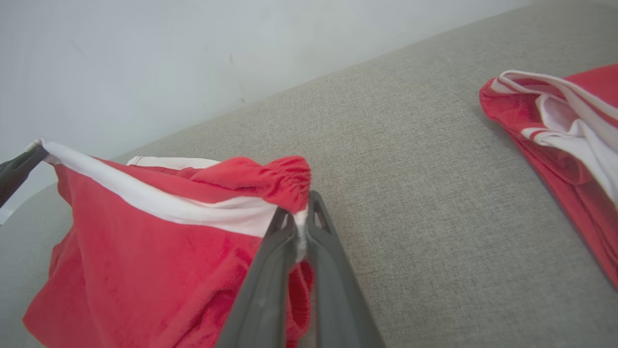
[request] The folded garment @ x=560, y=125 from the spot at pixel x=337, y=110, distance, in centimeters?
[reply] ~16.2 centimeters
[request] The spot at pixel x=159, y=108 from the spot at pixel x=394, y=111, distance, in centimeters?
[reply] ~51.9 centimeters
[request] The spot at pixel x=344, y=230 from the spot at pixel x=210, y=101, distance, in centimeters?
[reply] ~48.1 centimeters
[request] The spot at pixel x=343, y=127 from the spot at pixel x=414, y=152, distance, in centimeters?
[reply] ~6.7 centimeters
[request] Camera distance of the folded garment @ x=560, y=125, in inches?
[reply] ~5.0 inches
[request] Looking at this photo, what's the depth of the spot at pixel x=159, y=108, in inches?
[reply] ~20.0 inches
